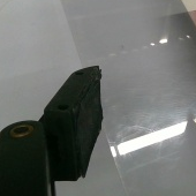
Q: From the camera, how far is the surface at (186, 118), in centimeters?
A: 15.1 cm
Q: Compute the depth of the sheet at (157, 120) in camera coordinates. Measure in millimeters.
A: 150 mm
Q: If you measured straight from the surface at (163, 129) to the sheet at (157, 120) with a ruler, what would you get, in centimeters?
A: 0.7 cm
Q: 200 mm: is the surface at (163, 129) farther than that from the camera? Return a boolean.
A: false
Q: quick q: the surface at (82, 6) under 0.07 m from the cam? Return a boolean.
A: false
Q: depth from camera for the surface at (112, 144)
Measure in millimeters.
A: 145 mm
